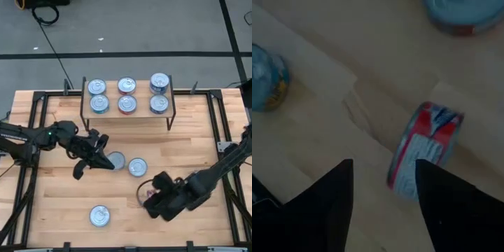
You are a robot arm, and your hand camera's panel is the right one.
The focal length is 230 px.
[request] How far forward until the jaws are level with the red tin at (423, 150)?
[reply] 4.9 centimeters along the approach axis.
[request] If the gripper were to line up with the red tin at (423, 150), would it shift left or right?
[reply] It's right for the red tin at (423, 150).
